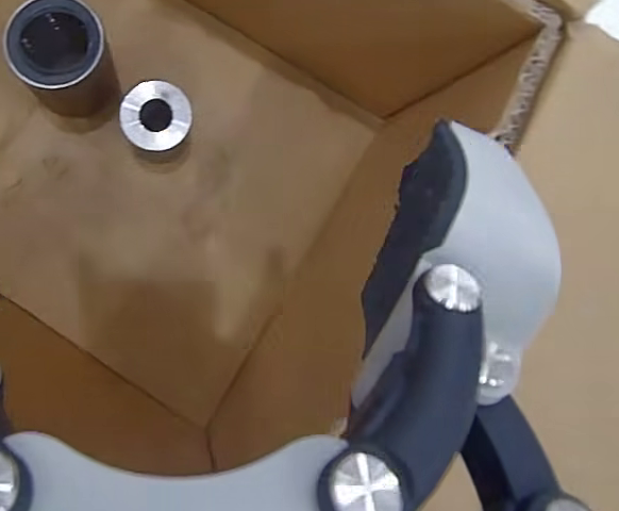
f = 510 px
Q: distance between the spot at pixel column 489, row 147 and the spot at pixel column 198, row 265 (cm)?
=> ~22.4cm
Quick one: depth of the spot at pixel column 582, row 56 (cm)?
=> ~18.5cm
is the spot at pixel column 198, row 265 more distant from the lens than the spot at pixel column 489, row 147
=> yep
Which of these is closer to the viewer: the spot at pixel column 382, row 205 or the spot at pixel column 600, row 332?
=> the spot at pixel column 600, row 332
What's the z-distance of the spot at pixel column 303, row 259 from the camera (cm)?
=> ~31.7cm
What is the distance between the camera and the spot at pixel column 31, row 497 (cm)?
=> ~5.7cm
